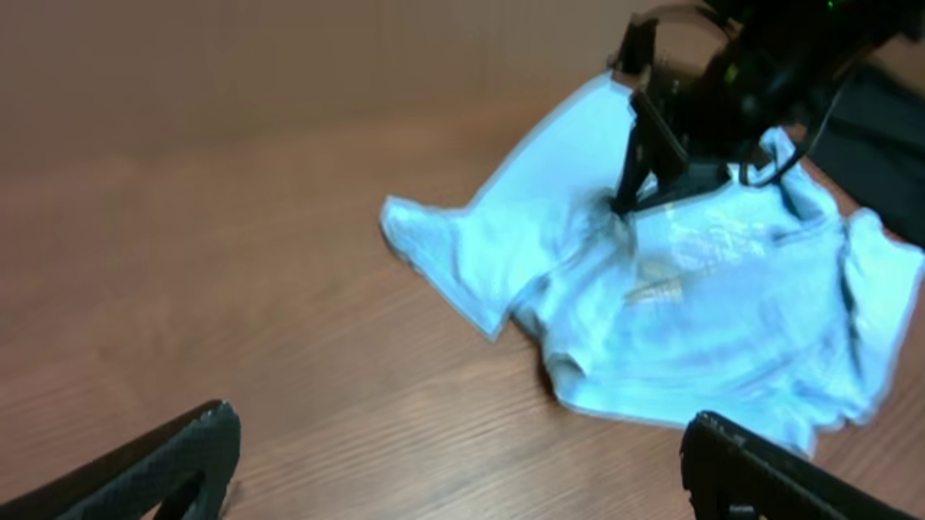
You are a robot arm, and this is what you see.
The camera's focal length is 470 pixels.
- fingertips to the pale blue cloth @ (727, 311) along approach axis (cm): 29.4
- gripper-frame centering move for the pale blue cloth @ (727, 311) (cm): 24.1 right; 15.7 down
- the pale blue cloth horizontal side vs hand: right
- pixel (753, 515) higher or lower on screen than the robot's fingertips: lower
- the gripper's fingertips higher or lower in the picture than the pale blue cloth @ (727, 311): lower
